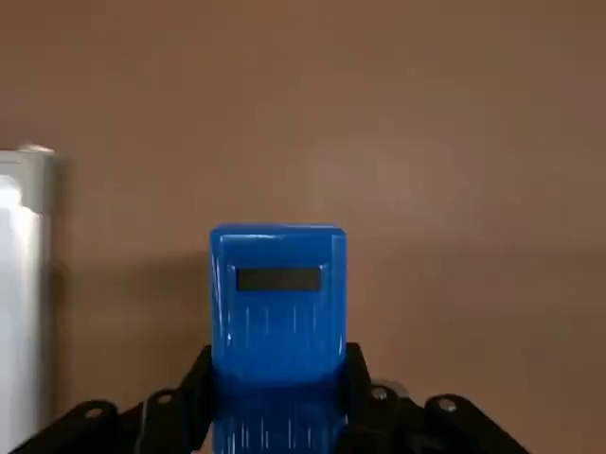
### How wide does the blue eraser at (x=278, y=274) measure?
The span of the blue eraser at (x=278, y=274) from edge to edge is 47 mm.

